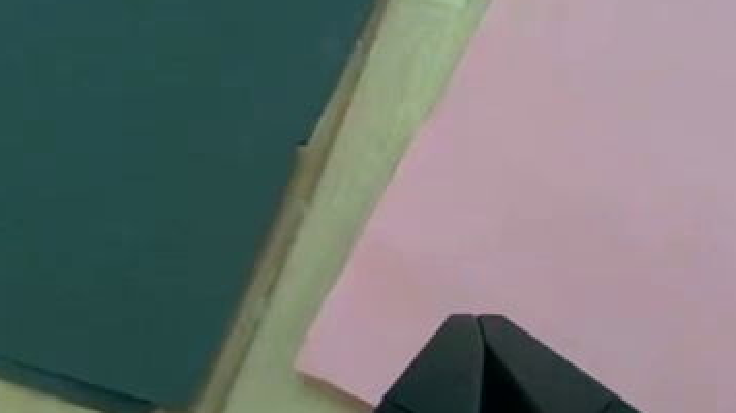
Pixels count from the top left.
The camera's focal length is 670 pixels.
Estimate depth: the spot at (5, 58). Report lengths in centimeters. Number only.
21.0
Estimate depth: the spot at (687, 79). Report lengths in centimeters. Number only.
21.2
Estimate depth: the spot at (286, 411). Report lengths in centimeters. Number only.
15.6
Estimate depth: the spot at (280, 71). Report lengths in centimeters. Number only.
20.9
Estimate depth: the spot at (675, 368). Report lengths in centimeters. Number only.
16.2
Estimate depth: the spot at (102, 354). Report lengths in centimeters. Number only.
16.2
